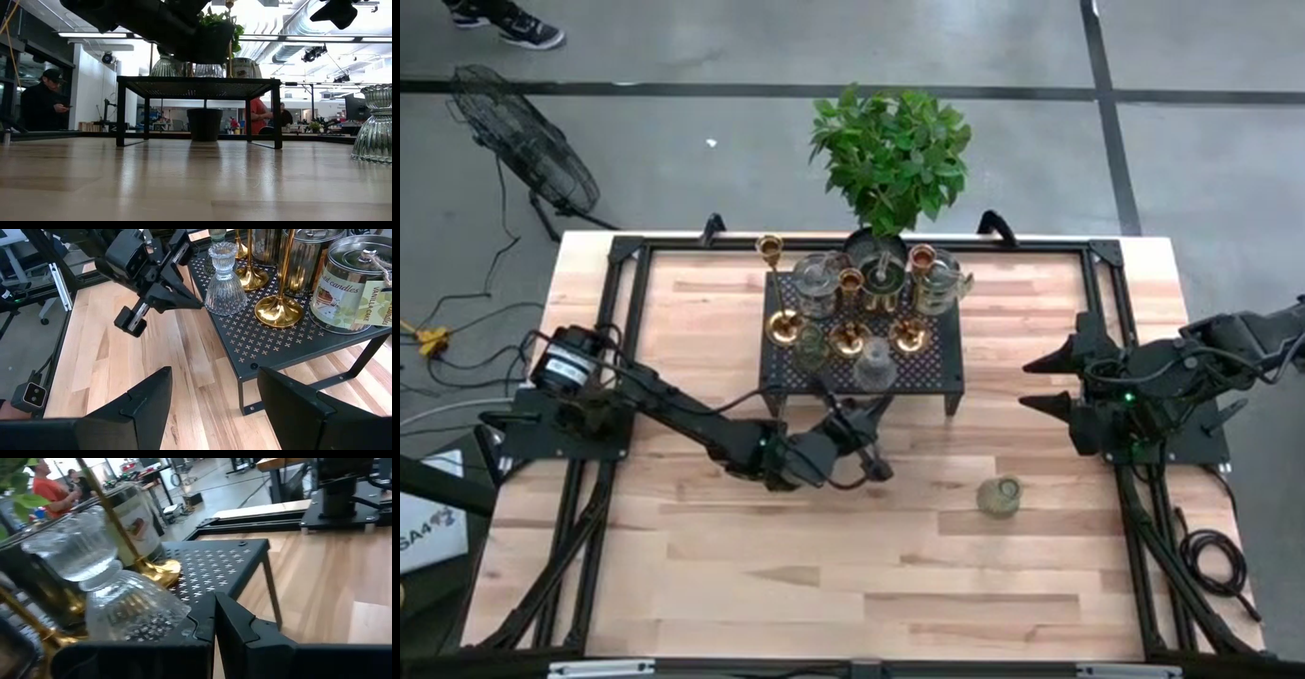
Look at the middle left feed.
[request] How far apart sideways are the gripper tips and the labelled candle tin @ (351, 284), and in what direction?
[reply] right by 5.8 inches
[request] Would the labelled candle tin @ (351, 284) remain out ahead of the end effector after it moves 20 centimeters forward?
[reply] no
